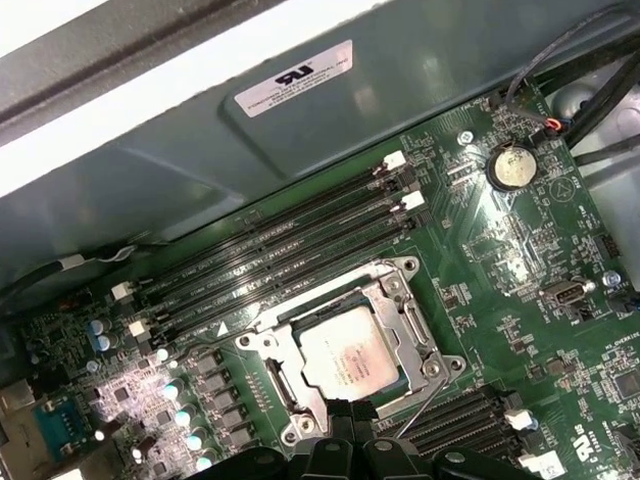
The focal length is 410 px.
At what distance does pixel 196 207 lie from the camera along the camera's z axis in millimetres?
182

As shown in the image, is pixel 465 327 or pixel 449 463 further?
pixel 465 327

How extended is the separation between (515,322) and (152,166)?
0.597 ft

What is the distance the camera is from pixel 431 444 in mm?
207

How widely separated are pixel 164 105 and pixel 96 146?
0.012 m

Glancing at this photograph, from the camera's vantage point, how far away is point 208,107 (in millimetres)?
92

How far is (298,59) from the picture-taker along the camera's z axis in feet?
0.292

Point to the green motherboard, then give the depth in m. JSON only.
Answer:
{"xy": [525, 300], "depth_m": 0.202}

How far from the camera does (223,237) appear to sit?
21.1 centimetres

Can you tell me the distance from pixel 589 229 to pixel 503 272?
47 mm

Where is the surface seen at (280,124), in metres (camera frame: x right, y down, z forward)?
(-0.012, -0.035, 0.124)

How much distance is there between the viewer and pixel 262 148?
138 millimetres

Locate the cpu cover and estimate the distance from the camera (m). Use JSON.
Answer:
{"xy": [412, 324], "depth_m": 0.199}

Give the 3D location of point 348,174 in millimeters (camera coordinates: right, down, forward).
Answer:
(14, -33, 206)

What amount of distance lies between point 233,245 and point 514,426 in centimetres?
16.1

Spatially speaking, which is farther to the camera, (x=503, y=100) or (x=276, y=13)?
(x=503, y=100)

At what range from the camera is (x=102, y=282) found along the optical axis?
216 millimetres

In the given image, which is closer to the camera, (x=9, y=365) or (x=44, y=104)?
(x=44, y=104)

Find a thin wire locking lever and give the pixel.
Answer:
(414, 416)

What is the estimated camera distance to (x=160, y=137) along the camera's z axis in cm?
9.7
